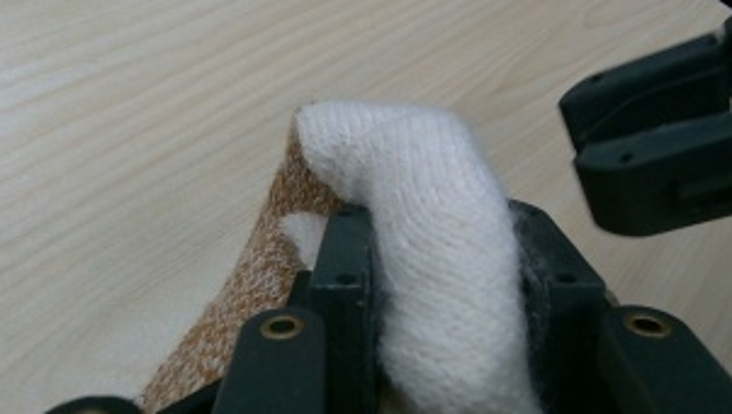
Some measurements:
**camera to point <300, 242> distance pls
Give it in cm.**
Approximately 11.1cm

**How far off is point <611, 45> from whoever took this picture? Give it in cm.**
Approximately 30.6cm

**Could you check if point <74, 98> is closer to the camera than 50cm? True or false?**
True

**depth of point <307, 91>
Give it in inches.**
Approximately 9.3in

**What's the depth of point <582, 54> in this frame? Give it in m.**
Approximately 0.295m

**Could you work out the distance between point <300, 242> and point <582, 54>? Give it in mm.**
Approximately 248mm

